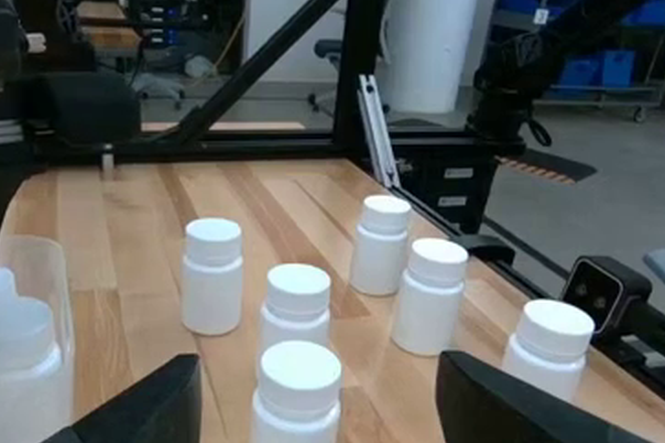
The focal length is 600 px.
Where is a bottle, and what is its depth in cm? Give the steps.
Pixel: (297, 390)
Opposite edges: (253, 419), (337, 426)
Size in pixels = √((337 − 253)² + (426 − 419)²) = 84 px
True size ≈ 3.7 cm
Depth = focal length × true size ÷ size in pixels = 600 × 3.7 ÷ 84 = 26.4 cm
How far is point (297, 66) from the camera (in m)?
4.36
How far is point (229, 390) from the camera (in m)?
0.35
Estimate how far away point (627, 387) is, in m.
0.38
